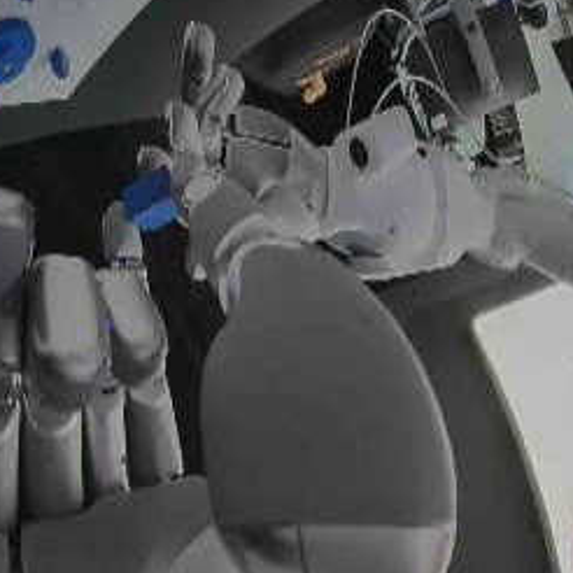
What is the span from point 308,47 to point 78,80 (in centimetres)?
125.9

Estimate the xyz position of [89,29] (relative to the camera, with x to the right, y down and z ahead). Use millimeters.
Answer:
(-179, -216, 230)

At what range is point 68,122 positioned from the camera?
0.385 metres

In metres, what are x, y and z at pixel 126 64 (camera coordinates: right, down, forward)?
(-0.208, -0.263, 0.364)

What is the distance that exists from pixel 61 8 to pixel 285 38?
131.8 cm

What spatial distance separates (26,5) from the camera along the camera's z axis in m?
0.143

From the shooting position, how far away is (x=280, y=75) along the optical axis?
1.414 meters

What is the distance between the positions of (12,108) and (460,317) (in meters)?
2.369

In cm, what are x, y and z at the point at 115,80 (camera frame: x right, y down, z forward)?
(-23.7, -25.6, 38.0)

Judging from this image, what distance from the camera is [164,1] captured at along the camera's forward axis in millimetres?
286

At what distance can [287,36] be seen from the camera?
1270 mm

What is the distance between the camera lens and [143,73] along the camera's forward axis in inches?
16.75

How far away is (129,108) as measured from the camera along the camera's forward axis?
0.521m

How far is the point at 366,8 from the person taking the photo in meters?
1.171

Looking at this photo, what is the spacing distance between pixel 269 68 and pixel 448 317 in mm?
1702

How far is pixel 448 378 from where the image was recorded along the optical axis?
1.757 metres
